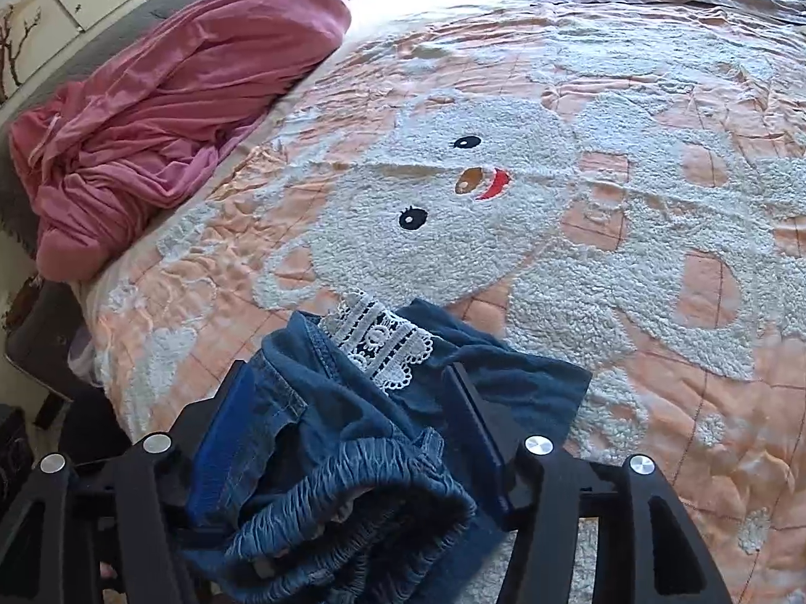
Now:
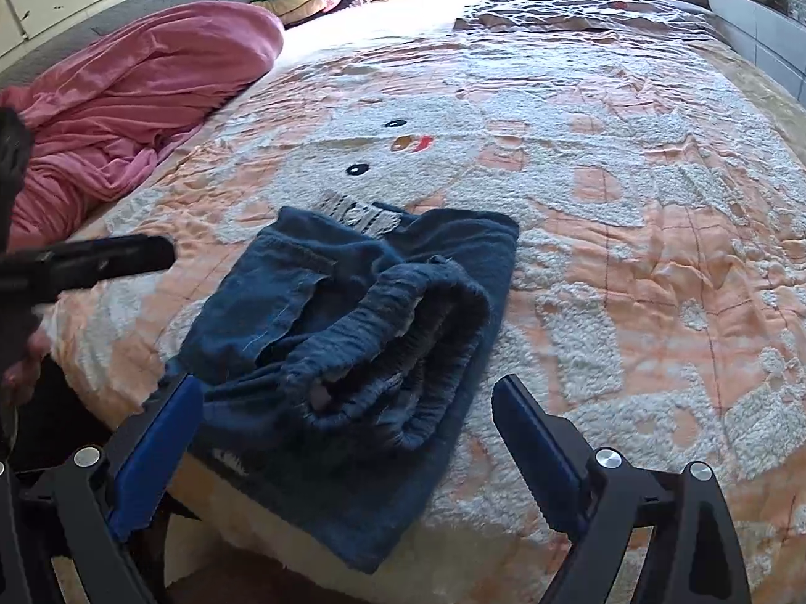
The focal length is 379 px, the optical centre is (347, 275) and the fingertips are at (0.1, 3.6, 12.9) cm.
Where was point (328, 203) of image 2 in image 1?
[349, 314]
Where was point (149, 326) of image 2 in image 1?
[180, 400]
